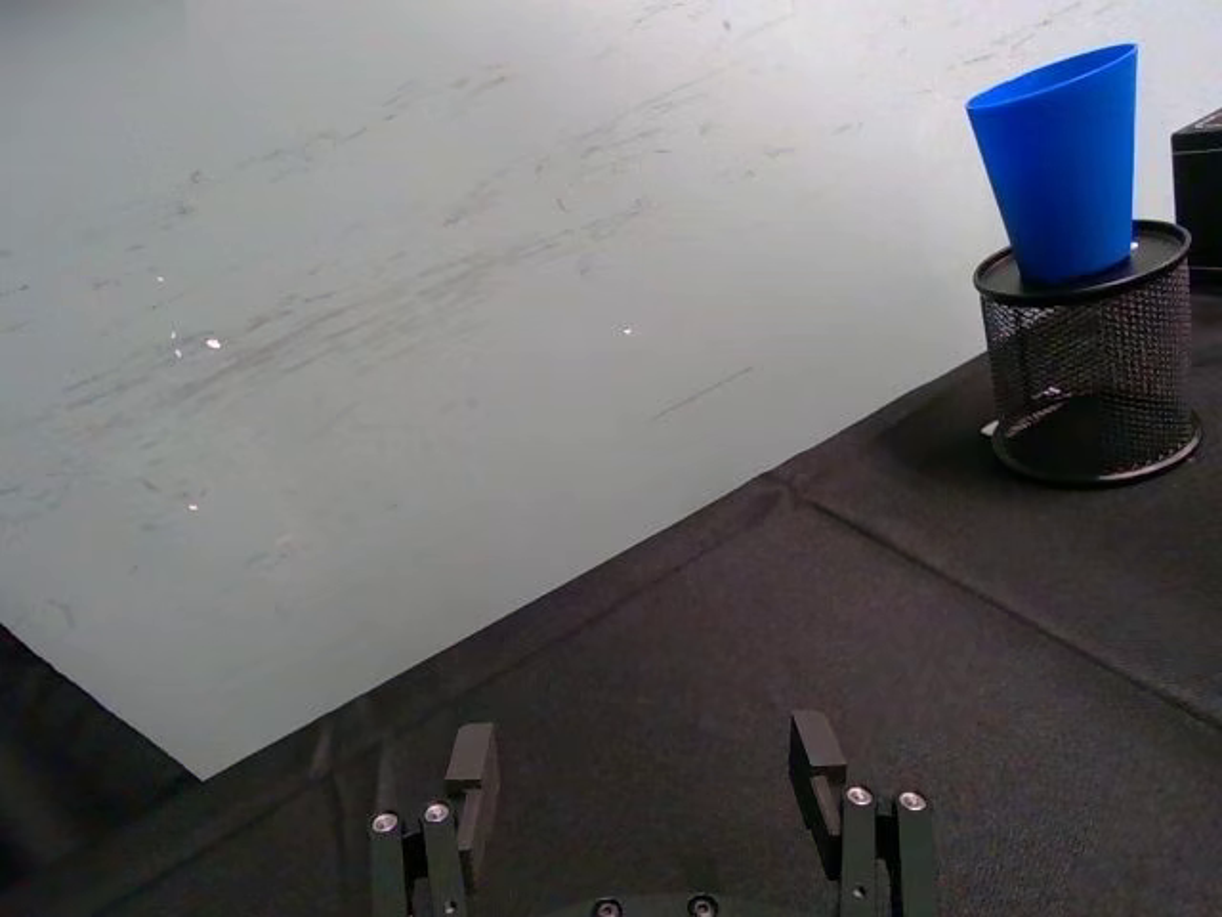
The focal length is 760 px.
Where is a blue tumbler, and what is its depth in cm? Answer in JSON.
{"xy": [1054, 128], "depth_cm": 29.4}
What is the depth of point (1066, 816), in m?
0.23
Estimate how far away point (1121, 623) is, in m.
0.28
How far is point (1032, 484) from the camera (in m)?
0.36
